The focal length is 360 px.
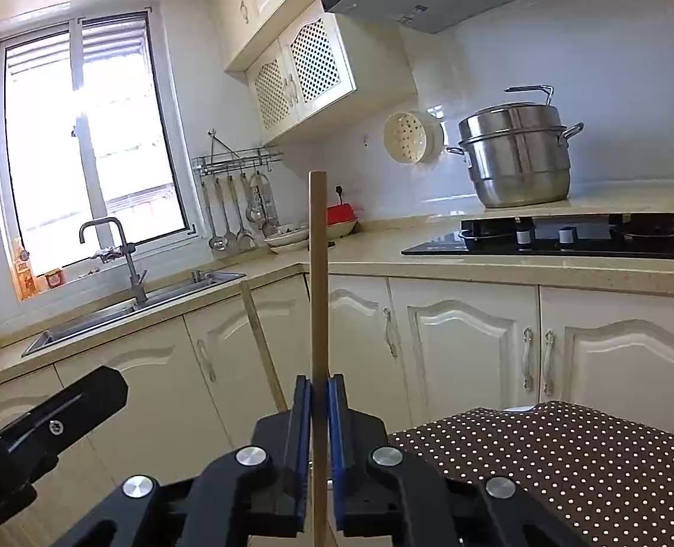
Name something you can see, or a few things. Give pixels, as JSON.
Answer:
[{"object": "leaning chopstick", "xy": [264, 343]}]

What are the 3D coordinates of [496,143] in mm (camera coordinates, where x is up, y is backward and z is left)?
(308, -760, -374)

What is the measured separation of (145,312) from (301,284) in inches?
20.33

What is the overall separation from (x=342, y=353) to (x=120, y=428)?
75.1 centimetres

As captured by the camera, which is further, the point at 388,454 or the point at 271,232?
the point at 271,232

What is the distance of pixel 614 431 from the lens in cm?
25.4

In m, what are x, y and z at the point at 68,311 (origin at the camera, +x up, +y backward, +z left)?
(-0.140, -1.207, 1.108)

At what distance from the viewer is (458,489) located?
0.220 ft

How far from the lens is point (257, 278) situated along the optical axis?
3.729 ft

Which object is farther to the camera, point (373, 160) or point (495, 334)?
point (373, 160)

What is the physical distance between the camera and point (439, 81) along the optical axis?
1.194m

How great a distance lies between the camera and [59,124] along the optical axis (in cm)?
123.3

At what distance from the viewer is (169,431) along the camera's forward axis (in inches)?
37.48

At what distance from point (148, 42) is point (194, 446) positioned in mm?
1879

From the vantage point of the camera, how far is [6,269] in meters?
1.047

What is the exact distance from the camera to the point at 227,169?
5.288 feet

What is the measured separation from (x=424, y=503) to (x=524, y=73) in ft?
4.114
